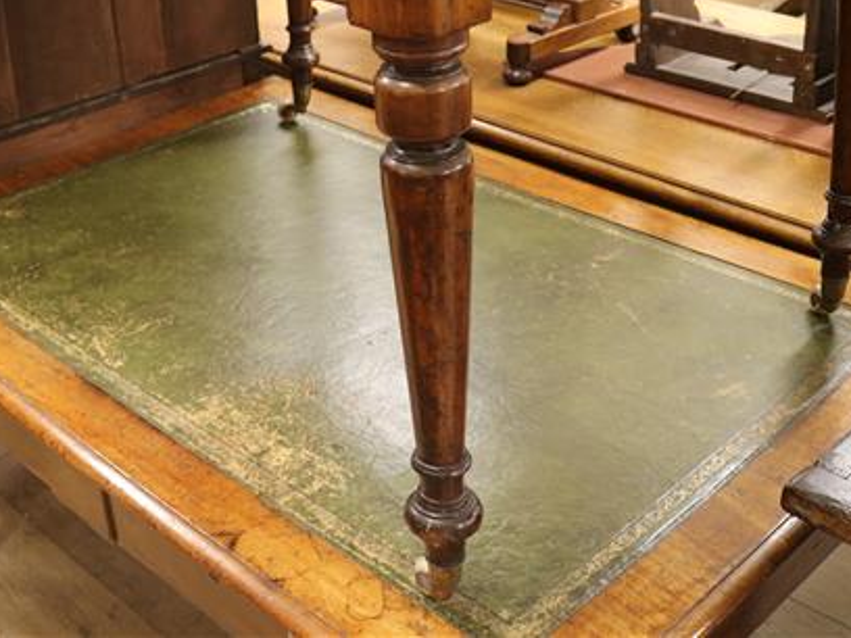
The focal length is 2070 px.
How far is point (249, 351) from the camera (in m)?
2.728
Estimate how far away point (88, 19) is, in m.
3.463
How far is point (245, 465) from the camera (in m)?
2.484
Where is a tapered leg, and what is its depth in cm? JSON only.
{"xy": [432, 282], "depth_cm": 212.3}
